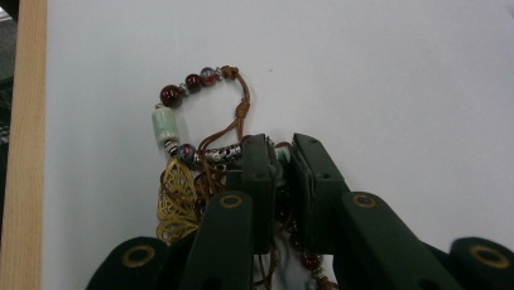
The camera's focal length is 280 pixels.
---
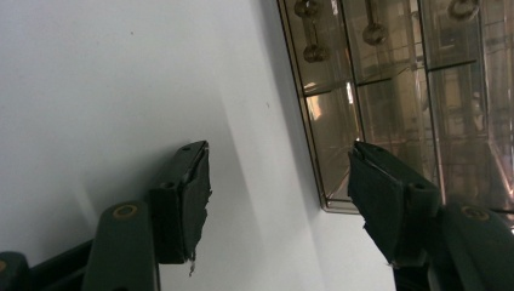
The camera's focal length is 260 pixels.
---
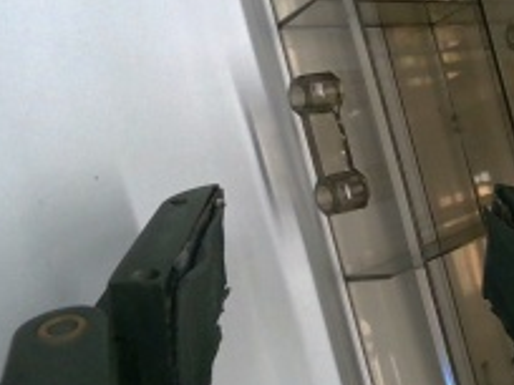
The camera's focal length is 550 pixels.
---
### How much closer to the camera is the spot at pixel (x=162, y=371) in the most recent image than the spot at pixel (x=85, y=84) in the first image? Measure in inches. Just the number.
2.5

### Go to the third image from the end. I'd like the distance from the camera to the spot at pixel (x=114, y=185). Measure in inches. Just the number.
4.6

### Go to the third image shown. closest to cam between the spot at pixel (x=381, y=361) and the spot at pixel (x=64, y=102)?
spot at pixel (x=64, y=102)

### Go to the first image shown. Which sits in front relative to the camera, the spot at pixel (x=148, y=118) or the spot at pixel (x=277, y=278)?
spot at pixel (x=277, y=278)

